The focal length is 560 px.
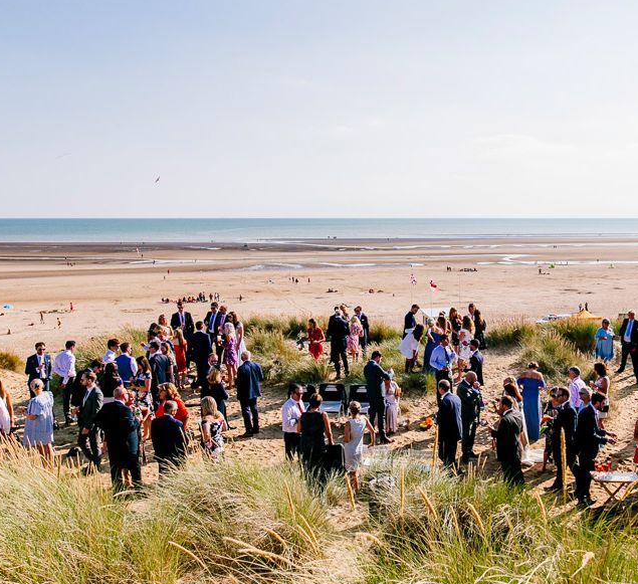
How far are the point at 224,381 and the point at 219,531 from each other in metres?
7.91

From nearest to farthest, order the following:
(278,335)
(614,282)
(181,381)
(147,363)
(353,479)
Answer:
(353,479)
(147,363)
(181,381)
(278,335)
(614,282)

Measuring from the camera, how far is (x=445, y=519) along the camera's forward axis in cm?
431

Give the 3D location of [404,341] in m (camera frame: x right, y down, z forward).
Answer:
(1.89, 1.09, 12.43)

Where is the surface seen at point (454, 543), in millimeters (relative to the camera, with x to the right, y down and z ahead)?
(888, 1645, 3664)

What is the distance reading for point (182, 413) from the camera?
7468 millimetres

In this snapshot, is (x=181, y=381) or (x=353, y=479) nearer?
(x=353, y=479)

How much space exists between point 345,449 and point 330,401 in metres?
3.11

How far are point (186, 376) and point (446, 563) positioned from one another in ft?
32.4

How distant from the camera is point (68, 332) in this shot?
19832mm

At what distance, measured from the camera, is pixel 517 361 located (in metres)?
13.3

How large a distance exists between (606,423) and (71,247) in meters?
73.8

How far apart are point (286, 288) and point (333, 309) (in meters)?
8.15

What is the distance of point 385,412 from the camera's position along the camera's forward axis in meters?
9.22

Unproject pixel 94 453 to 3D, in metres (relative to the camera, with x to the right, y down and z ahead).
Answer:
(-3.18, 2.30, 8.03)

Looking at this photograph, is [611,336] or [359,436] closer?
[359,436]

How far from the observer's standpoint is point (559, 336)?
1387cm

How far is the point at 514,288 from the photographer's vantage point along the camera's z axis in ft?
102

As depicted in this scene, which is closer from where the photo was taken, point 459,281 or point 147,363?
point 147,363

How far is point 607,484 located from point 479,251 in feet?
193

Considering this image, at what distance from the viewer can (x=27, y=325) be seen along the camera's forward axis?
21389 millimetres

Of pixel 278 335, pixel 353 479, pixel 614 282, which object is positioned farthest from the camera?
pixel 614 282

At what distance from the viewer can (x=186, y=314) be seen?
46.0ft
